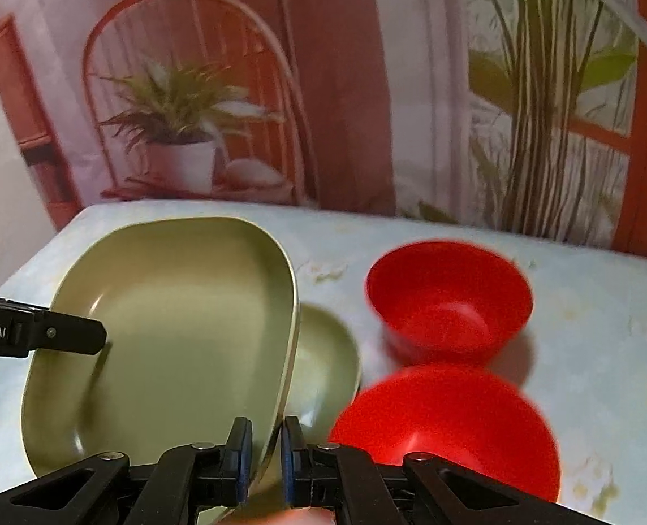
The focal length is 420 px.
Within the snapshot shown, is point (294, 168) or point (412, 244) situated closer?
point (412, 244)

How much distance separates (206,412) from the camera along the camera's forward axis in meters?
0.16

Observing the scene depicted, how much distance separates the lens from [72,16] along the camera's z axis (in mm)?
522

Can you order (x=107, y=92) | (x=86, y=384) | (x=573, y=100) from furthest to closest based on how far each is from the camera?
1. (x=107, y=92)
2. (x=573, y=100)
3. (x=86, y=384)

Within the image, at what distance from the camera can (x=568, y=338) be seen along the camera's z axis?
0.29 m

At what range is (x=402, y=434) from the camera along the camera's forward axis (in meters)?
0.22

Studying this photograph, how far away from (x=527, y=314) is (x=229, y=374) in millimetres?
193

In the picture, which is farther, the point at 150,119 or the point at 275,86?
the point at 150,119

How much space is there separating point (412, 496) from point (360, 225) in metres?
0.40

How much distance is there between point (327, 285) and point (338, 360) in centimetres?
12.4

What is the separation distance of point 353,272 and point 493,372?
0.524 feet

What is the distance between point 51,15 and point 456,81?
65.2 cm

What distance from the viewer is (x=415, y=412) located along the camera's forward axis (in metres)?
0.22

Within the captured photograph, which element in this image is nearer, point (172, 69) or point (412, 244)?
point (412, 244)

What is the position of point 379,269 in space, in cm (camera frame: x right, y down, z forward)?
(4.1, 0.5, 30.9)

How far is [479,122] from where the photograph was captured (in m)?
0.43

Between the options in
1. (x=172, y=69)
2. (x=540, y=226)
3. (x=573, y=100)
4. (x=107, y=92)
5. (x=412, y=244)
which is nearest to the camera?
(x=412, y=244)

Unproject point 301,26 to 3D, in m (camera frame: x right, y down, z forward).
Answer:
(-0.016, -0.280, 0.443)

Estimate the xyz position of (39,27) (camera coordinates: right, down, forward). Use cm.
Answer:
(-48.4, -45.8, 55.0)

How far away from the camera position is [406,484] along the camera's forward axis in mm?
79

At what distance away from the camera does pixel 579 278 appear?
1.151 feet

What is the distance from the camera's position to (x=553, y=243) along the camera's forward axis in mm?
416

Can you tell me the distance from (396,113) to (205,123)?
0.28 metres
